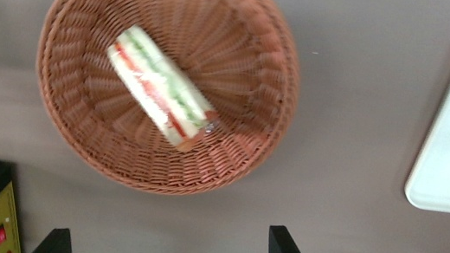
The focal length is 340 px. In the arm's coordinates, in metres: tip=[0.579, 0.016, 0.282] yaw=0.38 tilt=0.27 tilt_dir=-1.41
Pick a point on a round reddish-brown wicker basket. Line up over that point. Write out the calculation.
Round reddish-brown wicker basket: at (208, 16)
Going straight down, the gripper lands at: (194, 59)
Gap right in the picture ≈ 0.017 m
Gap up in the picture ≈ 0.050 m
Picture right, in the arm's axes = (cos(yaw), sin(yaw)) = (cos(0.38), sin(0.38)) = (0.929, 0.371)
Picture up, in the arm's axes = (-sin(yaw), cos(yaw)) = (-0.371, 0.929)
Move = gap right × picture right + gap up × picture up = 0.017 × (0.929, 0.371) + 0.050 × (-0.371, 0.929) = (-0.003, 0.053) m
New position = tip + move = (0.579, 0.016) + (-0.003, 0.053) = (0.576, 0.069) m
Length of the move = √((-0.003)² + 0.053²) = 0.053 m
Lined up already (within 0.02 m)? 0.053 ≥ 0.02, so no
